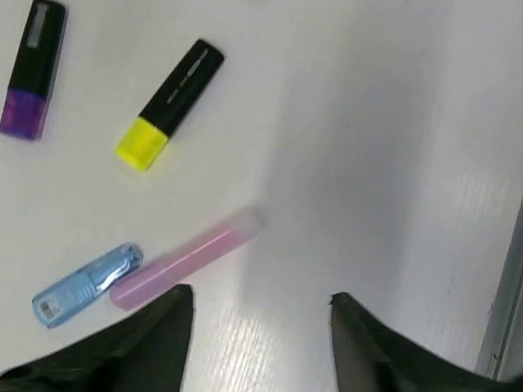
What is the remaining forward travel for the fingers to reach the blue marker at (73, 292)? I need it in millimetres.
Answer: 90 millimetres
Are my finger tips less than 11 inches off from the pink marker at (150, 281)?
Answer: yes
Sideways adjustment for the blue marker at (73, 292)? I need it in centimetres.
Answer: 14.0 centimetres to the left
